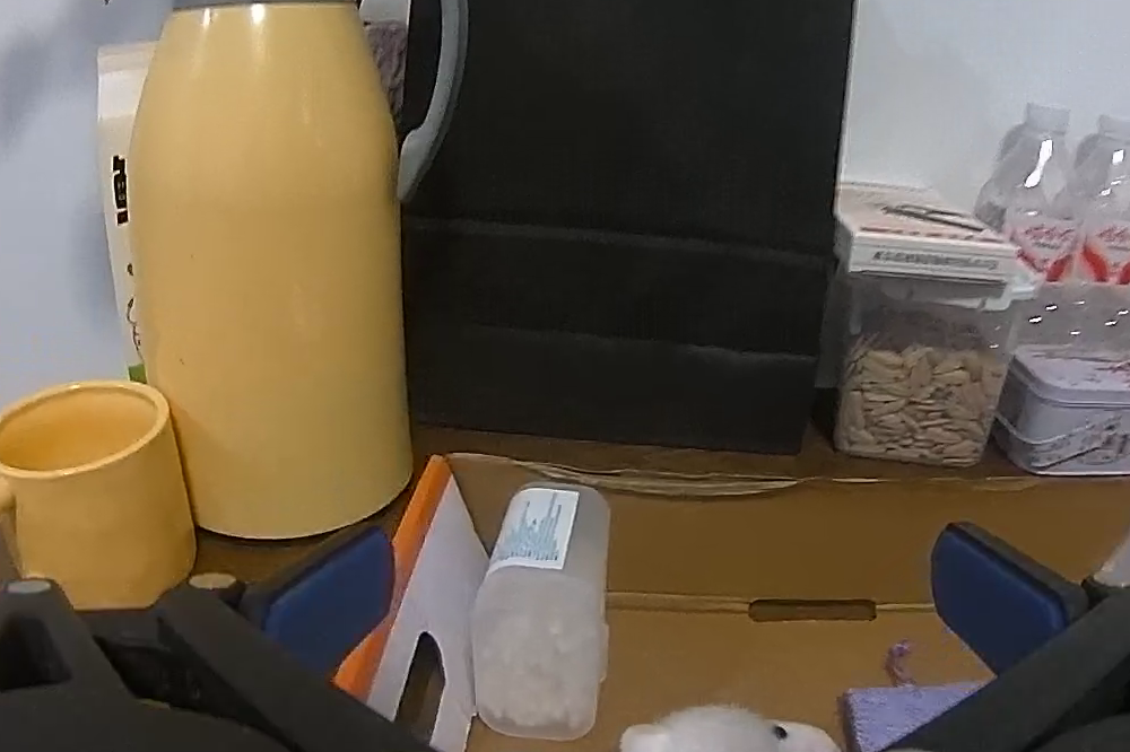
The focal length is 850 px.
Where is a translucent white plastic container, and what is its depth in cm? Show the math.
Location: (541, 600)
Edge pixels: (472, 610), (604, 613)
Span in the image = sqrt((604 - 472)^2 + (613 - 610)^2) = 132 px
Physical span ≈ 4.4 cm
Depth = focal length * physical span / span in the image = 850 * 4.4 / 132 = 28.3 cm
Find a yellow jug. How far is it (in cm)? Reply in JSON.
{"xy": [271, 181], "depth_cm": 32.8}
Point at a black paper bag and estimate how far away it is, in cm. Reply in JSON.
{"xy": [623, 212], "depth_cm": 47.8}
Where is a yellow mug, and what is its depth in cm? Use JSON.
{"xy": [102, 497], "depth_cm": 28.3}
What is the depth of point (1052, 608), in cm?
10.0
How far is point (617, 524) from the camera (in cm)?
34.2
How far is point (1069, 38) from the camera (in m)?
0.541
